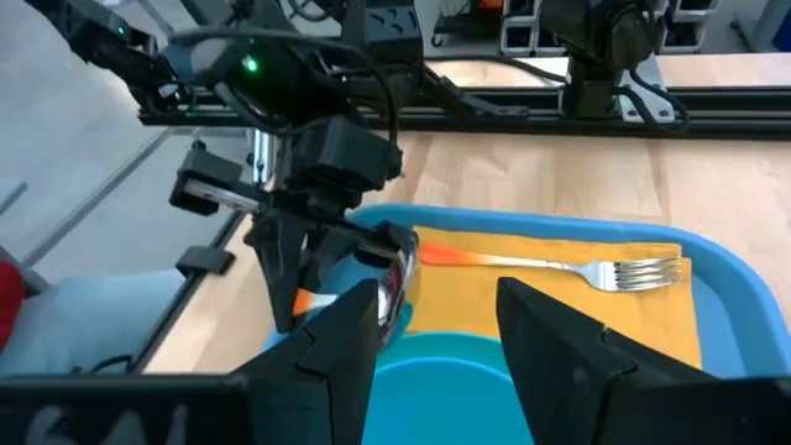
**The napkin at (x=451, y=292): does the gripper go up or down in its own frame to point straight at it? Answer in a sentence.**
In the tool frame, pointing straight at the napkin at (x=451, y=292) requires the gripper to move down.

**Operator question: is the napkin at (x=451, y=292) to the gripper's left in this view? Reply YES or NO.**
NO.

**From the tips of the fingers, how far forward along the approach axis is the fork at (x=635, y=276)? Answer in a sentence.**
Depth-wise, along the approach, the fork at (x=635, y=276) lies in front of the fingers by 17.7 cm.

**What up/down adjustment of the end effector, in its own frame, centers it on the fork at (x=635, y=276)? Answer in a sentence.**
The up/down move of the end effector in its own frame that lines it up with the fork at (x=635, y=276) is 8.9 cm down.

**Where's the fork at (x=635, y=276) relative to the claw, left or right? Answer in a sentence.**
To grasp the fork at (x=635, y=276), the jaws have to slide right.

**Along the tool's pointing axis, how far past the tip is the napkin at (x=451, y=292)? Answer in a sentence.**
The fingertips would draw even with the napkin at (x=451, y=292) after a forward move of 19.5 cm.

